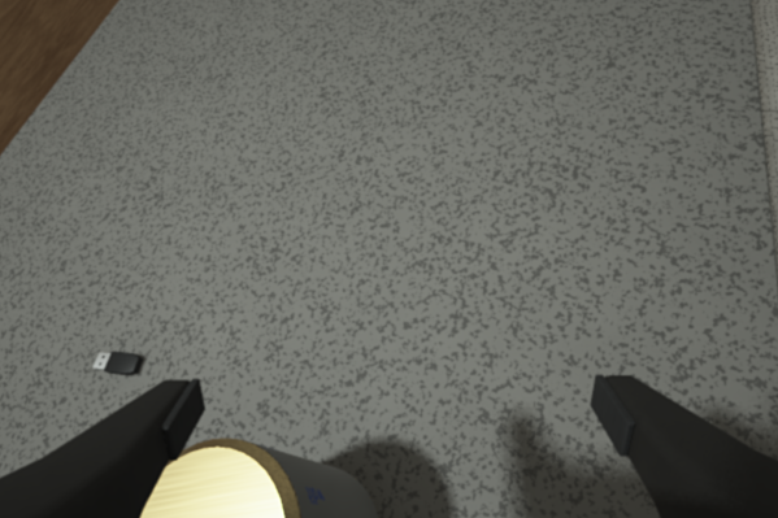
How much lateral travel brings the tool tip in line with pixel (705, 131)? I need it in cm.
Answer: Right 20.9 centimetres.
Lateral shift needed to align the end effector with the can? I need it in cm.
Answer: Left 4.9 centimetres.
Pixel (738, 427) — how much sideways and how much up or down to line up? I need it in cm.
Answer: Right 17.0 centimetres; down 9.6 centimetres.
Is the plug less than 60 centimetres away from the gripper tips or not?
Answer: Yes.
